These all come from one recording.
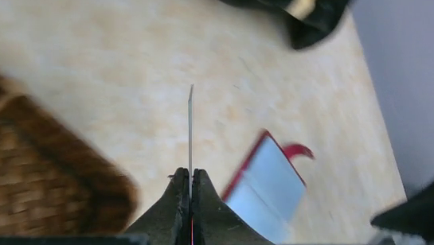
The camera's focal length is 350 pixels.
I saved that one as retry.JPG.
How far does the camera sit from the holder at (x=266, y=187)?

42.1 cm

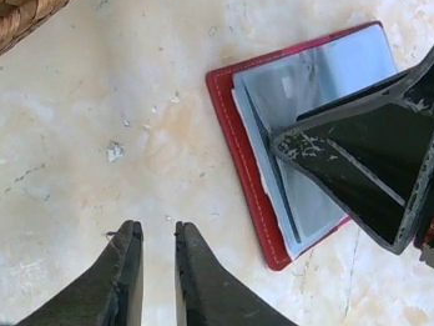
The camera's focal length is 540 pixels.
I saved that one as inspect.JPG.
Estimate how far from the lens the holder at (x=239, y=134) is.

26.5 cm

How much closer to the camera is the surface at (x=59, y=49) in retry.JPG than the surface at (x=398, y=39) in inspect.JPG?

9.2 cm

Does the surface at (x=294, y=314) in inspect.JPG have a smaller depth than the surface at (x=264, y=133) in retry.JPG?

Yes

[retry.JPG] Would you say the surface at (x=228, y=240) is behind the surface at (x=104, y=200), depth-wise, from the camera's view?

No

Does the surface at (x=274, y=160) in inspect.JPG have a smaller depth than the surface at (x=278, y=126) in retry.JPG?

Yes

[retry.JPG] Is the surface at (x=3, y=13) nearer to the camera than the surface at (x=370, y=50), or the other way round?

The surface at (x=3, y=13)

